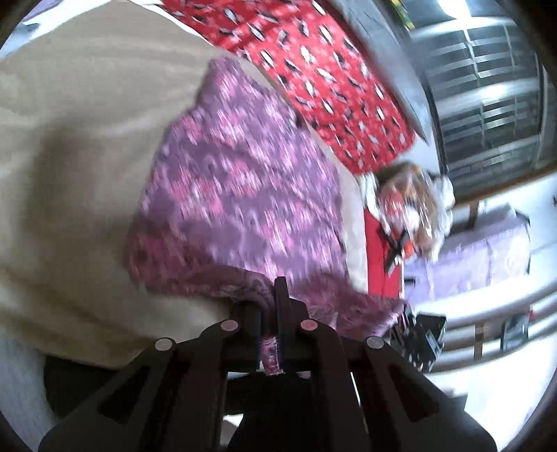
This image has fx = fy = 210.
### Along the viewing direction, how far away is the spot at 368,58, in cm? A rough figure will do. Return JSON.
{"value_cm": 39}

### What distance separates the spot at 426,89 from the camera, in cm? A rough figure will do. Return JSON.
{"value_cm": 57}

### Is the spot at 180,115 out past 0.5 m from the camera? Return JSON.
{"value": false}

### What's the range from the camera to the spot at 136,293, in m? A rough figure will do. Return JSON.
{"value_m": 0.15}

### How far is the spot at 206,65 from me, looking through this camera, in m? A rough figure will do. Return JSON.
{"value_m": 0.27}

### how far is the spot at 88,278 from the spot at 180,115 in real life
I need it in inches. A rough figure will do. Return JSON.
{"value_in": 8}

